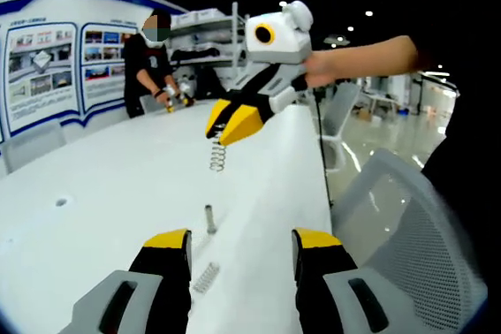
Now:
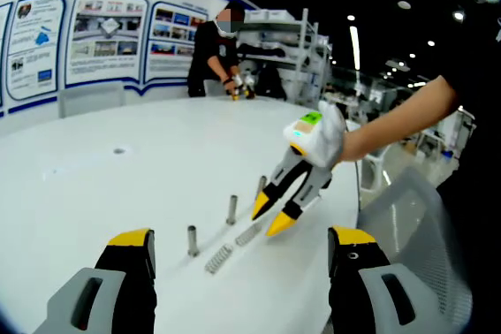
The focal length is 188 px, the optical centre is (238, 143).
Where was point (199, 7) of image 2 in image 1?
[128, 22]
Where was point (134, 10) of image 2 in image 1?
[64, 37]
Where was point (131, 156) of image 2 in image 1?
[73, 205]
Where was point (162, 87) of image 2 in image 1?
[102, 113]
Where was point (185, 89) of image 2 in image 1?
[124, 111]
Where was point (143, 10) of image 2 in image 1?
[72, 35]
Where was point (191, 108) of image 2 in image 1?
[129, 131]
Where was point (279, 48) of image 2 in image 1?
[213, 47]
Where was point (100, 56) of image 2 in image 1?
[37, 94]
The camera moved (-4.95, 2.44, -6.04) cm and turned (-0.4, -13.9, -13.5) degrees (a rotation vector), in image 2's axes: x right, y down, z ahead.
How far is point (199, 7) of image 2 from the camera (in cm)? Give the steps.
Match in image 1: (128, 22)
Lens distortion: too large to triangulate
Depth by eye ≈ 220.4 cm
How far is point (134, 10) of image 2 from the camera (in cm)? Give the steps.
Match in image 1: (64, 37)
Lens distortion: too large to triangulate
Depth by eye ≈ 152.3 cm
